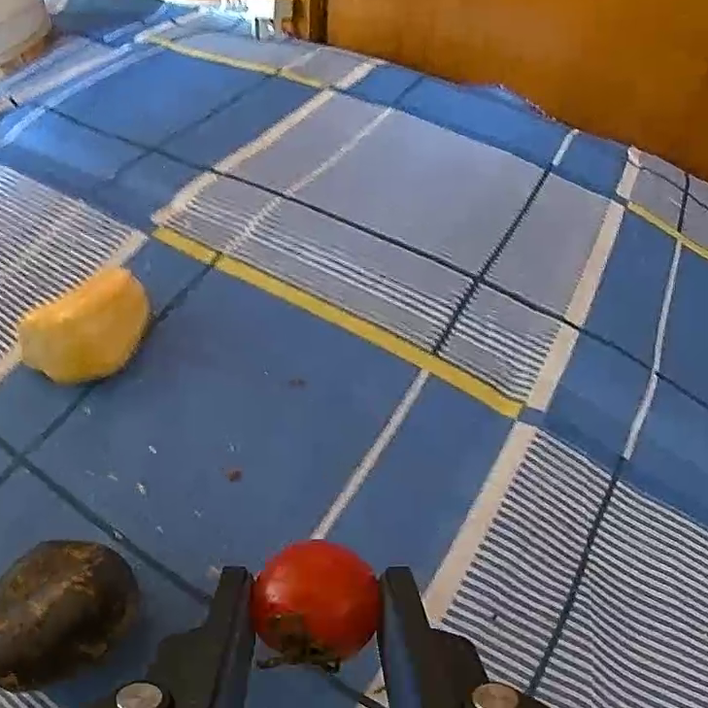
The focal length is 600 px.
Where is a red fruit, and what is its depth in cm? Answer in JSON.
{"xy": [314, 594], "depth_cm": 10.9}
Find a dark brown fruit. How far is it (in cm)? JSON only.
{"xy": [60, 607], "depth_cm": 12.4}
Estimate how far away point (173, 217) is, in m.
0.25
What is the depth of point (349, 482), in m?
0.18
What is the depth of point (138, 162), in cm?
26.8
